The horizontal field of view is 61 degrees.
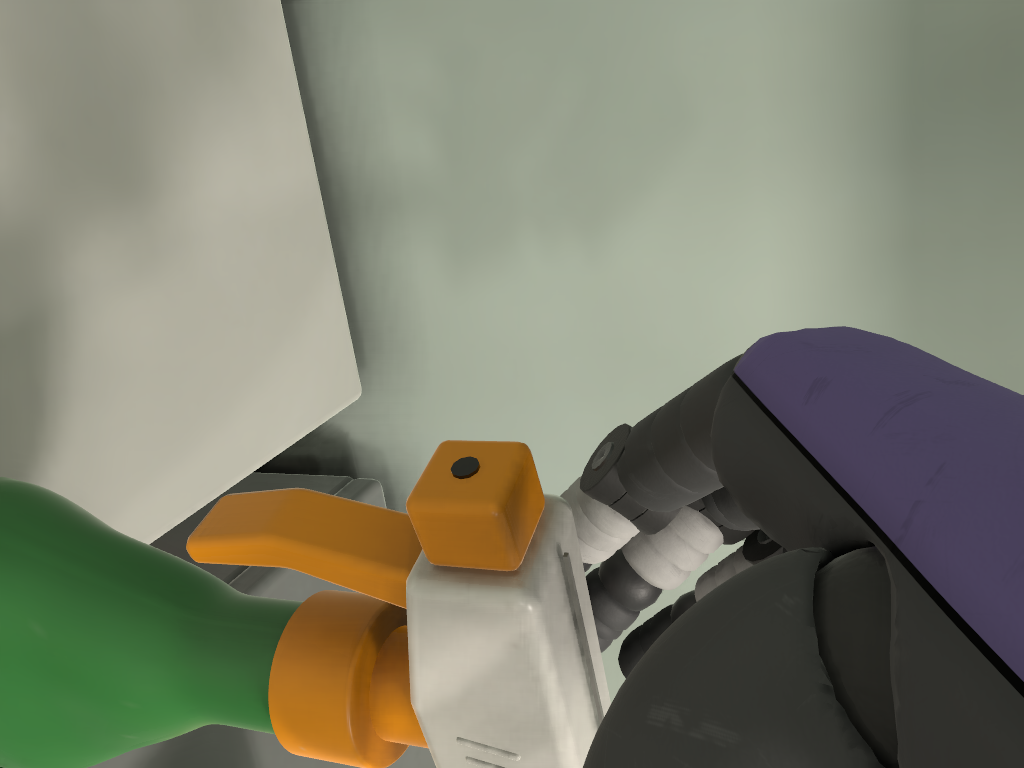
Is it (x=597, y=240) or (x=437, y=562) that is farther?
(x=597, y=240)

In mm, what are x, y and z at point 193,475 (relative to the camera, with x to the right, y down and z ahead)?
(-137, 39, 372)

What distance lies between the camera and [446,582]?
132 millimetres

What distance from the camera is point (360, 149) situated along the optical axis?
0.48m

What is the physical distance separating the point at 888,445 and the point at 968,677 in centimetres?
2.9

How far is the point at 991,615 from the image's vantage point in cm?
6.3

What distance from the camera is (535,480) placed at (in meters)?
0.13

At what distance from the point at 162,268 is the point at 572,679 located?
27.9 cm

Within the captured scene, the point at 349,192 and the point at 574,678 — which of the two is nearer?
the point at 574,678

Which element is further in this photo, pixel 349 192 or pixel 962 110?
pixel 349 192

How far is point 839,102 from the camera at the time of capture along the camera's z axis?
0.38 m

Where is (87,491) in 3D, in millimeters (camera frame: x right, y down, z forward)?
(-158, 40, 322)

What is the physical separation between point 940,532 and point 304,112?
1.537ft

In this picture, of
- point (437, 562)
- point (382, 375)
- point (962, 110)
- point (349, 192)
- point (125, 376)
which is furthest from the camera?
point (382, 375)

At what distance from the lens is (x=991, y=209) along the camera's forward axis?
37.7cm

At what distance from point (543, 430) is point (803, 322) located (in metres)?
0.16

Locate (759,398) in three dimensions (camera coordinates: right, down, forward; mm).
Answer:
(32, 2, 114)

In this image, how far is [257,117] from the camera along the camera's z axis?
0.41m

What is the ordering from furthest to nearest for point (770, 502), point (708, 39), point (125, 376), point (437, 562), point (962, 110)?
point (708, 39) > point (962, 110) > point (125, 376) > point (437, 562) > point (770, 502)

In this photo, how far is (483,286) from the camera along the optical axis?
1.577 ft

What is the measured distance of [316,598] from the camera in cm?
17.7

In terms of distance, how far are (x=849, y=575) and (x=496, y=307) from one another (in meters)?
0.41

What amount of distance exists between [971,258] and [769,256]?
0.09 meters
